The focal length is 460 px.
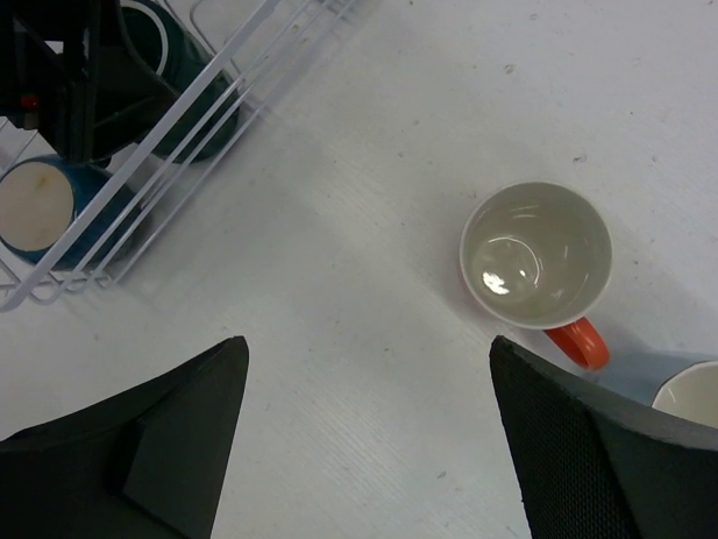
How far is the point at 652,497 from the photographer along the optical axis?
61 mm

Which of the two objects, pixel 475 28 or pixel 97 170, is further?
pixel 475 28

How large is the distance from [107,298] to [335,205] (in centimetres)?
21.0

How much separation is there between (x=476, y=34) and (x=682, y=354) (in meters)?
0.284

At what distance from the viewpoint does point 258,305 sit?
368 millimetres

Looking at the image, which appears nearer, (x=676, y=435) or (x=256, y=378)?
(x=676, y=435)

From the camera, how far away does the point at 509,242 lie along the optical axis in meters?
0.338

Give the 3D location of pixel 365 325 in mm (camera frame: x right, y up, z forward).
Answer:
(5, -43, 353)

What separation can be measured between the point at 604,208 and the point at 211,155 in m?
0.306

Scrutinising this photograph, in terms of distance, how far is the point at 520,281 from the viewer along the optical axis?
334 mm

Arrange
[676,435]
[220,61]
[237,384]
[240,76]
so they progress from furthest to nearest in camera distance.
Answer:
1. [240,76]
2. [220,61]
3. [237,384]
4. [676,435]

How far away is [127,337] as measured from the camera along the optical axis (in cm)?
38.4

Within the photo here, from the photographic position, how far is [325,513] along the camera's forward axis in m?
0.345

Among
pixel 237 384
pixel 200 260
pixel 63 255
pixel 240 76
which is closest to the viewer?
pixel 237 384

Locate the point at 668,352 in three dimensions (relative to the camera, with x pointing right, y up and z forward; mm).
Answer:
(220, -59, 316)

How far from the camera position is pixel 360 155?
0.366 m

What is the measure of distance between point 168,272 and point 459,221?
0.790 ft

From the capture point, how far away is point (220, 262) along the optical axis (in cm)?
37.7

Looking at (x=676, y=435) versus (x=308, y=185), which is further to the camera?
(x=308, y=185)

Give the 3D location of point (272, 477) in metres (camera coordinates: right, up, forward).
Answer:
(-0.067, -0.162, 0.354)

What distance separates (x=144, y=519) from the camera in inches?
3.13

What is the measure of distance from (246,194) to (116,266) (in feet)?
0.421

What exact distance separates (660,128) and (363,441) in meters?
0.321
